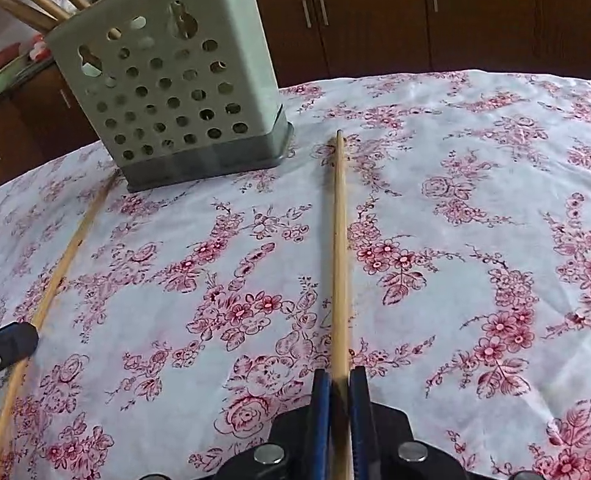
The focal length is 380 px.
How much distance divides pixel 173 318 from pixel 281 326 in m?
0.06

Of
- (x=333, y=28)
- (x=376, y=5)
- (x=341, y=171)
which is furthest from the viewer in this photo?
(x=333, y=28)

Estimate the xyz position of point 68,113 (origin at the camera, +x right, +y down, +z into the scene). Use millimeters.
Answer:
(-1086, -624, 1488)

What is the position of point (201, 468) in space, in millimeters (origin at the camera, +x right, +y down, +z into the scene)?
(-36, 80, 114)

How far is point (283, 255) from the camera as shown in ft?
0.59

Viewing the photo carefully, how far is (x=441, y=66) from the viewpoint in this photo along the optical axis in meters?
1.21

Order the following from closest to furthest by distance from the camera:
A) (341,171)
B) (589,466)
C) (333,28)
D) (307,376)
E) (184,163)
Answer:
(589,466), (307,376), (341,171), (184,163), (333,28)

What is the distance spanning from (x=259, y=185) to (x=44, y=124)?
1.90m

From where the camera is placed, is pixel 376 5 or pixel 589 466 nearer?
pixel 589 466

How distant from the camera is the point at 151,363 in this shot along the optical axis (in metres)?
0.15

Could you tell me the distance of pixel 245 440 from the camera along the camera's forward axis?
0.12 metres

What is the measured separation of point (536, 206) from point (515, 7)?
1.31m

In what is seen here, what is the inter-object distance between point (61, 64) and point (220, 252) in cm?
17.1

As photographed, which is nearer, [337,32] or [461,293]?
[461,293]

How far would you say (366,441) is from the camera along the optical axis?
0.08 metres

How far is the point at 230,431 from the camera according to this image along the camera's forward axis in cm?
12.2

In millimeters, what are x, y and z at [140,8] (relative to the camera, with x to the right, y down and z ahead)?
(-89, -130, 167)

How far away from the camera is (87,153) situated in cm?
38.1

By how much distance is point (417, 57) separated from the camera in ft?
3.95

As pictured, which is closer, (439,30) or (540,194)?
(540,194)

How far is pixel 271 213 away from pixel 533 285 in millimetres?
136

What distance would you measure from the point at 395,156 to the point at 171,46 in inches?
5.87

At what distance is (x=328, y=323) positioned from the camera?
14.6cm
